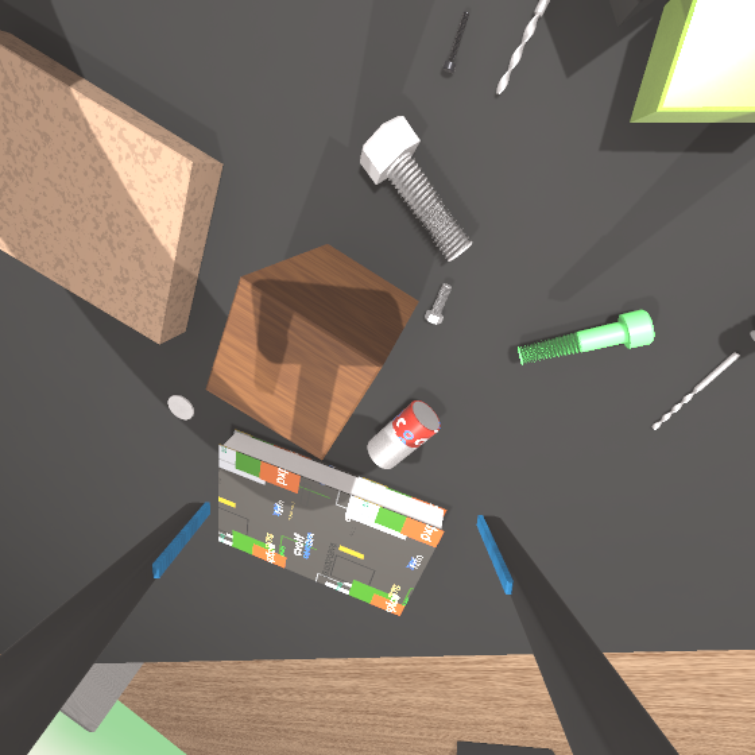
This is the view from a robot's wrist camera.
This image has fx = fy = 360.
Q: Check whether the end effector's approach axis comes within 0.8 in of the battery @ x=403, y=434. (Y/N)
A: N.
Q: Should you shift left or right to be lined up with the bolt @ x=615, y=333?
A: It's right for the bolt @ x=615, y=333.
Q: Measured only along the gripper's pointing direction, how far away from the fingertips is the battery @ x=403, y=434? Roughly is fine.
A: Looks like 11 cm.
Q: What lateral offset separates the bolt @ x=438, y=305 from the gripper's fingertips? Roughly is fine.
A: It comes to 5 cm right.
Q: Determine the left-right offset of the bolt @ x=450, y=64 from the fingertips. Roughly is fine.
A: That's 4 cm right.
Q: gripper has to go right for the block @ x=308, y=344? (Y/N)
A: N.
